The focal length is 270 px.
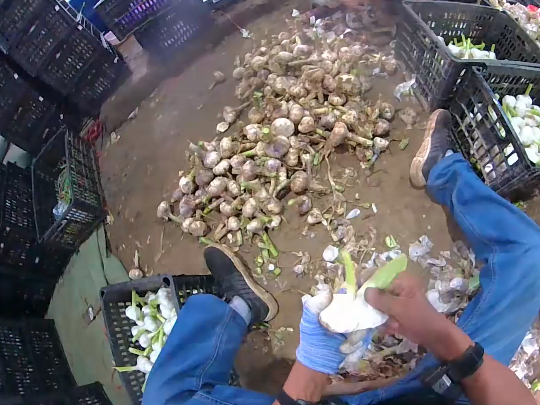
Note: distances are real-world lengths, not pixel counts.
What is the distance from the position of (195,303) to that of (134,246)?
0.481 metres

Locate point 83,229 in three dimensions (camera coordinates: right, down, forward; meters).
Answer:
(-0.789, 0.090, 0.906)

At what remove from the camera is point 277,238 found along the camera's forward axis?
2.459 feet

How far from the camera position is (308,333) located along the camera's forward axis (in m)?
0.316

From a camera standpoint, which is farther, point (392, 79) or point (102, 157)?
point (102, 157)

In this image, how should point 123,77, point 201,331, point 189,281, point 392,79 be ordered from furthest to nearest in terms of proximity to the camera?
point 123,77 > point 392,79 > point 189,281 > point 201,331

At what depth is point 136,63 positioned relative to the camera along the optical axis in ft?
3.535

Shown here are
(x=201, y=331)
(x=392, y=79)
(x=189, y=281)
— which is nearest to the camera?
(x=201, y=331)

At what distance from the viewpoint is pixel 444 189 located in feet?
1.846

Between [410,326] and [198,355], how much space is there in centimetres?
37.0

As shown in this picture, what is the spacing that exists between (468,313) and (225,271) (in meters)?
0.582

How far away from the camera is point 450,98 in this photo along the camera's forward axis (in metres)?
0.623

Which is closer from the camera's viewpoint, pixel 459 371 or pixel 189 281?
pixel 459 371

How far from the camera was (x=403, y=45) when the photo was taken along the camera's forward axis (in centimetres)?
72.1

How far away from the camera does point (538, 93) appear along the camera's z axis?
1.559 feet

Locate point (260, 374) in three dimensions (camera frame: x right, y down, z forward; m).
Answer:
(-0.055, 0.507, 0.681)

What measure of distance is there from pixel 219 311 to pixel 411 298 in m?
0.425

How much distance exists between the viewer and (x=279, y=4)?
3.395 ft

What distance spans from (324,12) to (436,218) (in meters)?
0.999

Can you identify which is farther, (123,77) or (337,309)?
(123,77)

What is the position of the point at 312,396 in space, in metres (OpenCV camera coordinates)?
(0.047, 0.281, 0.308)

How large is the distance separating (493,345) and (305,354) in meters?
0.324

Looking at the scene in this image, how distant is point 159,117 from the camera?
1.025m
